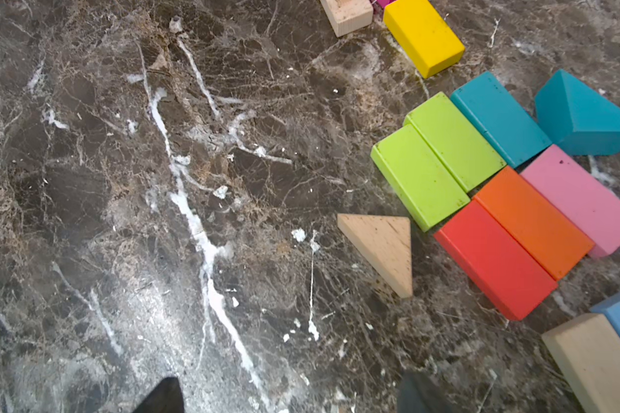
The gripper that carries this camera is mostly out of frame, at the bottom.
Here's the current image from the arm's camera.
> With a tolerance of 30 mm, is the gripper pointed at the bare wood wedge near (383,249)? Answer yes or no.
No.
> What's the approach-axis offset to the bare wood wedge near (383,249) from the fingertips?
~3.6 in.
